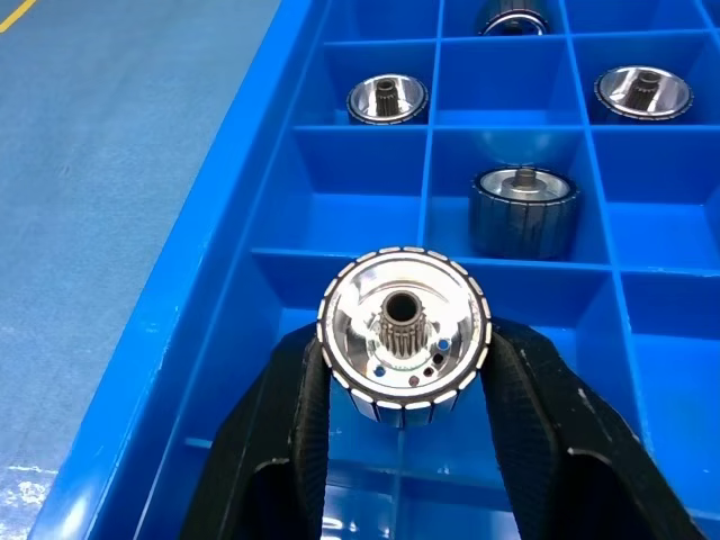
camera to the metal roller seen at (405, 333) distance pls
Approximately 9cm
For pixel (621, 370) and pixel (144, 101), which is farther from the camera?
Pixel (144, 101)
How far is the metal roller seen at (405, 333) to pixel (621, 370)?
Approximately 5cm
Pixel (111, 187) vs pixel (487, 206): is the first one farther from the camera?
Yes
the depth at pixel (119, 412)?
Approximately 9cm
What's the z-distance of pixel (534, 349) from the camera?
Approximately 8cm
Would you say pixel (390, 471) sits under 4cm away from the camera?
No
